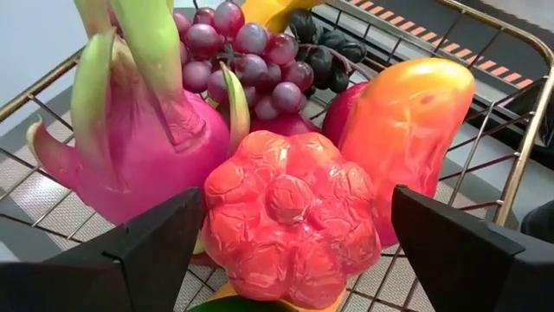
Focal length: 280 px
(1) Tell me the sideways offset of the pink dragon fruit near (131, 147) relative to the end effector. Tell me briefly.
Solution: I'd say 73 millimeters left.
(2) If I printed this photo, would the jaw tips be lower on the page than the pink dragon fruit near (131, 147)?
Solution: Yep.
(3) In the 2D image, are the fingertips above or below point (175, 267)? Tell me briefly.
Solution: The fingertips appear above point (175, 267) in the 2D image.
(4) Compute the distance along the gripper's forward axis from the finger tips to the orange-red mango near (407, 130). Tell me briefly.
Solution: 25 millimeters ahead.
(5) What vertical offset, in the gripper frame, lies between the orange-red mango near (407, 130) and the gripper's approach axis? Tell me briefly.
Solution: Should be 21 millimeters up.
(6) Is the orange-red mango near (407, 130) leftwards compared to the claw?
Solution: nope
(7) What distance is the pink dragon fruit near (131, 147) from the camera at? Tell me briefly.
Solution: 121 millimeters, roughly.
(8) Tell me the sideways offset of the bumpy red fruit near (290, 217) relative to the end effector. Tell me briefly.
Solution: About 5 millimeters left, I think.
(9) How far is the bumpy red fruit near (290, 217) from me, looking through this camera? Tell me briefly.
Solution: Around 103 millimeters.
